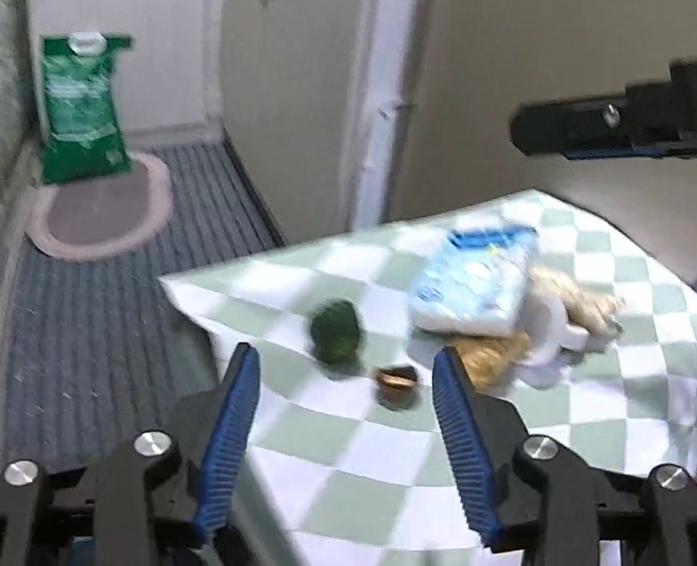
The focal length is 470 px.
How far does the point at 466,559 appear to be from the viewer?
13.5 cm

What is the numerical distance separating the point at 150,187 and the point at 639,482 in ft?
4.140

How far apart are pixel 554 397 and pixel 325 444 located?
0.110 metres

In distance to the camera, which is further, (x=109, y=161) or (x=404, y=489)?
(x=109, y=161)

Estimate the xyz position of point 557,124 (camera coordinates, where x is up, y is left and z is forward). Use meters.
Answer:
(0.051, -0.070, 0.137)

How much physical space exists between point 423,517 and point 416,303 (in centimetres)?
10.4

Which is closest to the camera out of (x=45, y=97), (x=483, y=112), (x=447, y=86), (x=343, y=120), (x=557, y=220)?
(x=557, y=220)

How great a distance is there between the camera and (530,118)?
0.469 feet

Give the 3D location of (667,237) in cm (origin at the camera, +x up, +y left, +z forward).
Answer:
(2.8, -23.7, 28.6)

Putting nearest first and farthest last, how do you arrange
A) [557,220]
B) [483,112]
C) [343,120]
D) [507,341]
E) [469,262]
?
[507,341] < [469,262] < [557,220] < [483,112] < [343,120]

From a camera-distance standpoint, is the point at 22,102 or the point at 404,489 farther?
the point at 22,102

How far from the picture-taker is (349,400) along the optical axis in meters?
0.197

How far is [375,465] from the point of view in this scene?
16.9 cm

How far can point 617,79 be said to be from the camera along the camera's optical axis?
0.289 m

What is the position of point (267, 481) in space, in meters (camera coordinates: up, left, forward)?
(-0.069, 0.028, 0.150)

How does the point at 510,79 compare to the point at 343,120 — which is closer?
the point at 510,79

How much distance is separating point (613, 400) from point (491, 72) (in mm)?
353

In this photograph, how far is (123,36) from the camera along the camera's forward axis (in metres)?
1.068

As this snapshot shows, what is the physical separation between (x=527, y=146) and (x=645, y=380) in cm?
14.8

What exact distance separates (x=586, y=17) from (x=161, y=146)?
1331mm

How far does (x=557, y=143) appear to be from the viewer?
139 millimetres

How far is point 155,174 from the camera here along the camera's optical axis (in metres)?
1.206

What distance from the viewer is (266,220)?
3.543 ft
